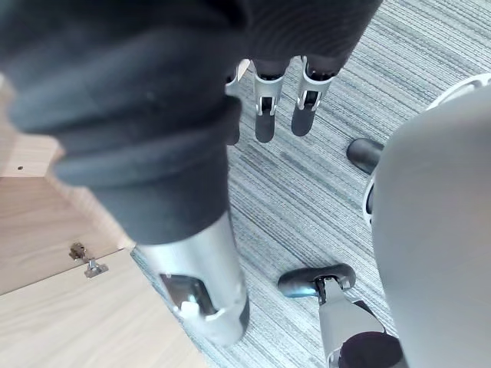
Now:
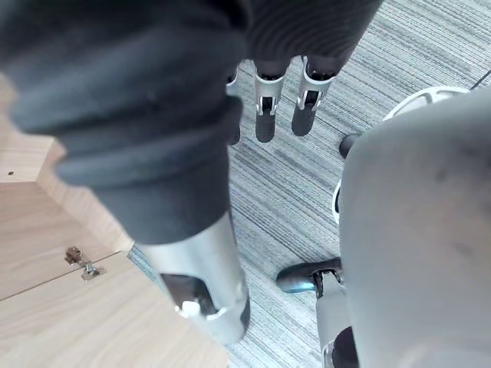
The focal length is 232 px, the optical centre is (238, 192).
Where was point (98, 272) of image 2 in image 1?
[100, 270]
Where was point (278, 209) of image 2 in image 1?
[281, 212]
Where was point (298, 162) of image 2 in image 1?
[304, 166]
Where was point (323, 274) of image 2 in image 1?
[325, 280]
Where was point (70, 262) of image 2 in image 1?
[74, 258]
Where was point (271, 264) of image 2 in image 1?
[273, 268]
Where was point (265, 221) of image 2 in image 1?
[268, 224]
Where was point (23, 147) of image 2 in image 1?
[32, 143]
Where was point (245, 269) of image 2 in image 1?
[247, 271]
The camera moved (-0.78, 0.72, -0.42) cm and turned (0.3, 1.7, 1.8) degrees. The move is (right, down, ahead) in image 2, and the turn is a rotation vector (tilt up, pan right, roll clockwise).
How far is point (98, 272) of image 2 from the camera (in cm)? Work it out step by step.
Same point in image 1: (100, 270)
Lens distortion: small
With the camera's turn undone = (100, 270) rotated by (-0.3, -1.7, -1.8) degrees = (93, 277)
Shift in x = 93 - 98 = -5 px, too small to triangulate
Estimated depth ≈ 57.6 cm
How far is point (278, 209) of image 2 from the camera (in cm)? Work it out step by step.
Same point in image 1: (281, 212)
Lens distortion: small
With the camera's turn undone = (281, 212) rotated by (-0.3, -1.7, -1.8) degrees = (275, 212)
Shift in x = 275 - 278 = -3 px, too small to triangulate
Estimated depth ≈ 60.0 cm
